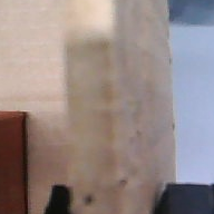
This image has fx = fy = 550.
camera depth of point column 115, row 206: 7.3 cm
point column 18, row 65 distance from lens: 26.9 cm
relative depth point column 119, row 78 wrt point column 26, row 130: -18.5 cm
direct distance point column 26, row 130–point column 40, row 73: 3.0 cm
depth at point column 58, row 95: 26.7 cm
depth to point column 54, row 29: 26.8 cm
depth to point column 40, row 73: 26.8 cm
